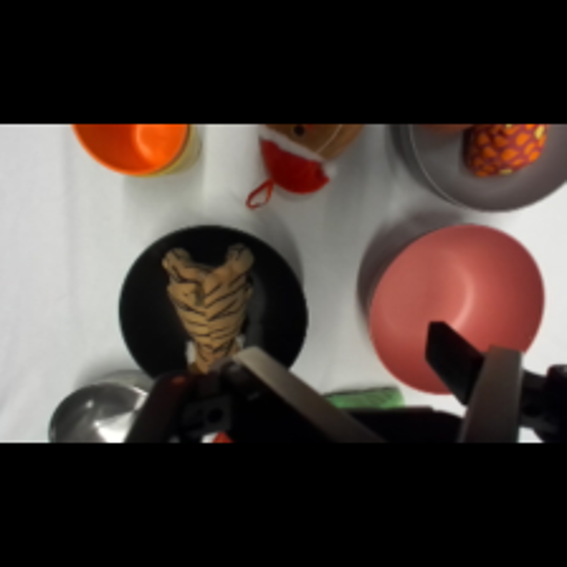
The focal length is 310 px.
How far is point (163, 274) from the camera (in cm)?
31.4
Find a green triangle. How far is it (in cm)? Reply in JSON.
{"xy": [368, 398], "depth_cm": 36.8}
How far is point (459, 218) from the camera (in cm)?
34.2
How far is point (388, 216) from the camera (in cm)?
33.7
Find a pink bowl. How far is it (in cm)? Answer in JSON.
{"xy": [456, 305], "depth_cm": 36.0}
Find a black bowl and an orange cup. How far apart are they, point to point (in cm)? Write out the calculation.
Black bowl: pixel (145, 305), depth ≈ 31.3 cm
Orange cup: pixel (132, 143), depth ≈ 30.2 cm
Difference across the image ≈ 16.1 cm
Depth difference = 31.3 − 30.2 = 1.1 cm
Total distance = √(difference across the image² + depth difference²) = √(16.1² + 1.1²) = 16.1 cm
